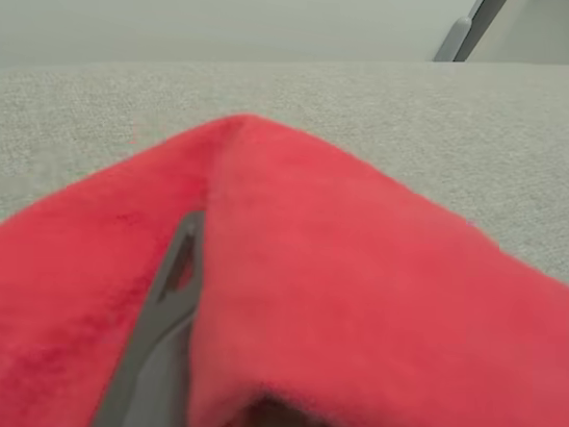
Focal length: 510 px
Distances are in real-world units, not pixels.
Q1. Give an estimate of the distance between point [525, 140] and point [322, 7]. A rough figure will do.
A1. 54 centimeters.

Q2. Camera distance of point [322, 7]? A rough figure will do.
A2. 80 centimeters.

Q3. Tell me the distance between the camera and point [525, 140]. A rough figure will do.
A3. 35 centimeters.

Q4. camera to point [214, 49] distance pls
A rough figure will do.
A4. 74 centimeters.

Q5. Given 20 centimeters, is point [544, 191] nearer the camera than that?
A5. Nope.

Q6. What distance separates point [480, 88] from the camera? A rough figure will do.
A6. 41 centimeters.

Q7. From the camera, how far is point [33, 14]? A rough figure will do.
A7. 56 centimeters.

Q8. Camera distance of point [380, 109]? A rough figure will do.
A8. 33 centimeters.

